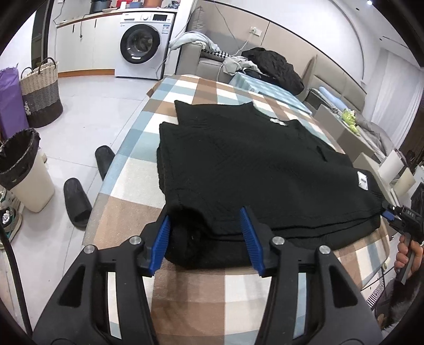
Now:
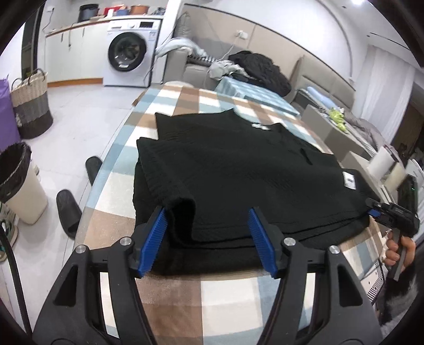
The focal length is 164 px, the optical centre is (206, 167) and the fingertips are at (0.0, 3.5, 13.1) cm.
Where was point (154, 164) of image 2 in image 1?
[176, 150]
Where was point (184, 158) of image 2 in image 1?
[208, 146]
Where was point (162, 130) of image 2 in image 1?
[182, 117]
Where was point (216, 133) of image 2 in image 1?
[237, 125]
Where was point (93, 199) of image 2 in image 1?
[108, 185]
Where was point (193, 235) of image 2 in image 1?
[213, 228]
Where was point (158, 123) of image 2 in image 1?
[178, 111]
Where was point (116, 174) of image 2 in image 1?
[135, 160]
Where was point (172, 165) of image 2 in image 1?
[197, 152]
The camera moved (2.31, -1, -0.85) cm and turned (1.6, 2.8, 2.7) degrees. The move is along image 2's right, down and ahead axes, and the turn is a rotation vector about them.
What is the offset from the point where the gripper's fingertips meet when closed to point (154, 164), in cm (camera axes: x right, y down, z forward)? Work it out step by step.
Same point in image 1: (176, 150)
Lens distortion: too large to triangulate
Depth ≈ 17.0 cm
Right of the camera ≈ -5.6 cm
Down from the camera ≈ -0.3 cm
Offset = (right, down, depth) - fingertips = (-5.6, -0.3, 17.0) - (0.0, 3.5, 13.1) = (-5.6, -3.8, 3.9) cm
Between the fingers? no
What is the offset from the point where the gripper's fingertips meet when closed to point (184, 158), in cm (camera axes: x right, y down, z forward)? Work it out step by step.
Same point in image 1: (208, 146)
Lens distortion: small
Without the rotation = (208, 146) rotated by (-1.6, -2.8, -2.7) degrees = (199, 151)
Disparity in x = 199 - 184 = 15 px
Pixels from centre = 199 - 206 = -7 px
Depth = (focal length * move right - pixels from centre * move ahead) / disparity = (164 * 2.31 - (-7) * (-0.85)) / 15 = (378.84 - 5.95) / 15 = 372.89 / 15 = 24.9 cm
Right of the camera = (x - centre x) * depth / focal length = (184 - 206) * 24.9 / 164 = -3.3 cm
Down from the camera = (y - centre y) * depth / focal length = (158 - 167) * 24.9 / 164 = -1.4 cm
Offset = (right, down, depth) - fingertips = (-3.3, -1.4, 24.9) - (0.0, 3.5, 13.1) = (-3.3, -4.9, 11.8) cm
Between the fingers? no
